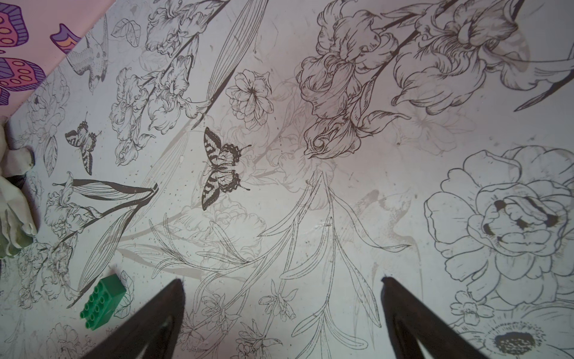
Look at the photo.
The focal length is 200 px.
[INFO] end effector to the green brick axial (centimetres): 11
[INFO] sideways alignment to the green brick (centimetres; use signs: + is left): +23
